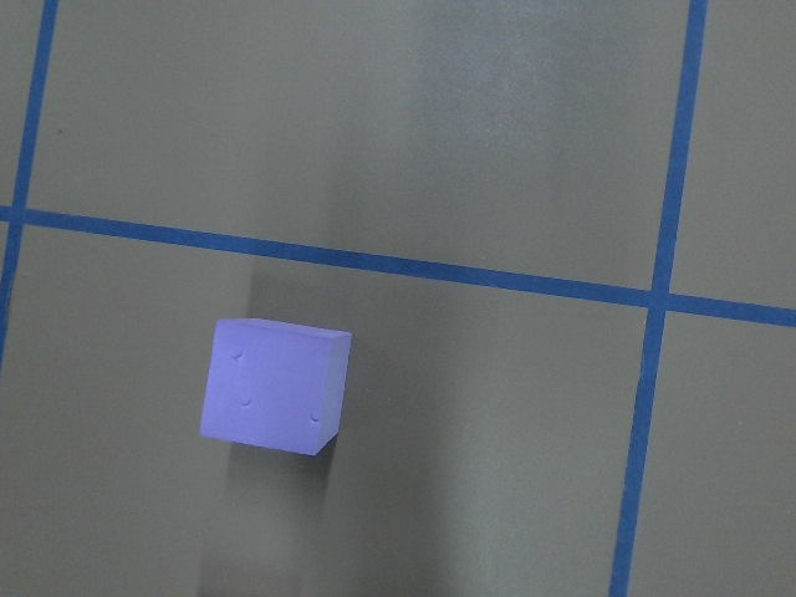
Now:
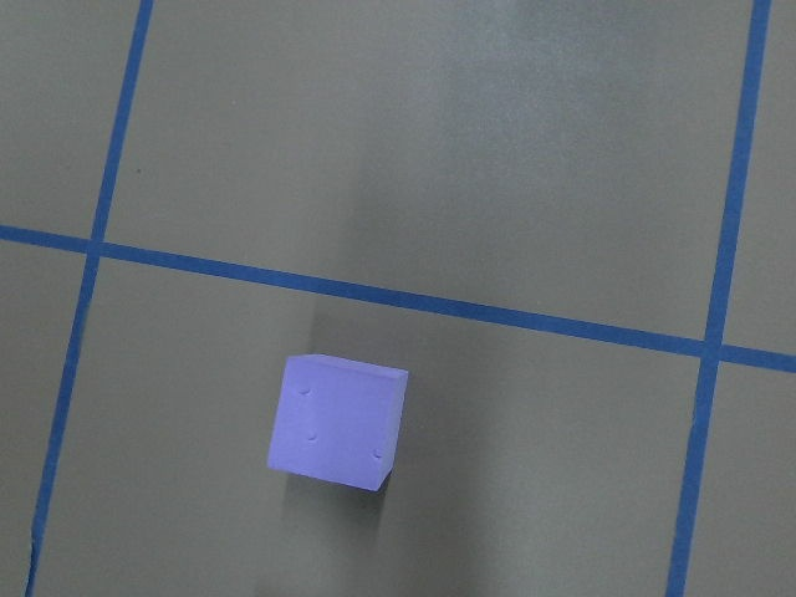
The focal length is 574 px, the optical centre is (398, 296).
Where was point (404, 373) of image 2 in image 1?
[347, 335]
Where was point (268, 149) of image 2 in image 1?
[197, 104]
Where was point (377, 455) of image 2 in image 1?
[314, 419]
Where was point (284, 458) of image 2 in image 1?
[216, 425]
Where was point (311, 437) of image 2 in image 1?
[245, 402]
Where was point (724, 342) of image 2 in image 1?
[671, 291]
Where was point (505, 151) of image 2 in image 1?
[446, 100]
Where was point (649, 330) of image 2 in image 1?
[596, 281]
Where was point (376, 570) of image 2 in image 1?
[325, 537]
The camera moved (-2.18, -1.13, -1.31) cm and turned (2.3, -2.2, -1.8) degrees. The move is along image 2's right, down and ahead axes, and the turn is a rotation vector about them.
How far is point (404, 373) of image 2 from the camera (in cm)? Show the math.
Same point in image 1: (347, 335)
Lens distortion: small
Without the rotation = (347, 335) rotated by (-2.3, 2.2, 1.8) degrees = (367, 357)
Shift in x = 367 − 404 = -37 px
Pixels from centre = 367 − 398 = -31 px
Depth = (focal length × move right − pixels from centre × move ahead) ÷ shift = (574 × (-2.18) − (-31) × (-1.31)) ÷ (-37) = (-1251.32 − 40.61) ÷ (-37) = -1291.93 ÷ (-37) = 34.9 cm
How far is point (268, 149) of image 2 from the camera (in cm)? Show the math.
Same point in image 1: (197, 104)
Lens distortion: small
Without the rotation = (197, 104) rotated by (-2.3, 2.2, 1.8) degrees = (229, 126)
Shift in x = 229 − 268 = -39 px
Pixels from centre = 229 − 398 = -169 px
Depth = (focal length × move right − pixels from centre × move ahead) ÷ shift = (574 × (-2.18) − (-169) × (-1.31)) ÷ (-39) = (-1251.32 − 221.39) ÷ (-39) = -1472.71 ÷ (-39) = 37.8 cm
